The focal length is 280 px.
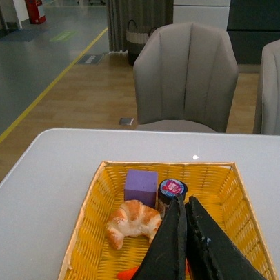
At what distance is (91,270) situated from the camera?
1.344ft

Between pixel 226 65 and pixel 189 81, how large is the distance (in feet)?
0.580

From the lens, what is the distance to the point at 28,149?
2.505 ft

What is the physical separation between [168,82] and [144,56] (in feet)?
0.513

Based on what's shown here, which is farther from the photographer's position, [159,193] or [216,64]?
[216,64]

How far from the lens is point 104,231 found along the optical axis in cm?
48.3

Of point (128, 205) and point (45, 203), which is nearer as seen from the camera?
point (128, 205)

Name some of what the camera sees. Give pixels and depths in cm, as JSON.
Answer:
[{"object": "yellow tray", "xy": [85, 254], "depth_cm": 41.4}]

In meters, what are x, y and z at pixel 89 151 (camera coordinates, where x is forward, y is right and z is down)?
(0.737, -0.133, 0.032)

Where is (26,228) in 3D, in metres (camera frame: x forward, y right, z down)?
(0.525, -0.213, 0.166)

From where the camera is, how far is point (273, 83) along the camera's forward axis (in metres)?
0.935

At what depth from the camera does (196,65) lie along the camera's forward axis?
109.2 cm

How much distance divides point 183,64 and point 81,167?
2.175ft

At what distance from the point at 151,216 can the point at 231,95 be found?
74.7 centimetres

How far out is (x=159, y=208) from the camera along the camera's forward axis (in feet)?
1.553

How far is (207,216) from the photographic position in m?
0.084

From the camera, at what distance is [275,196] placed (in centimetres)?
56.3
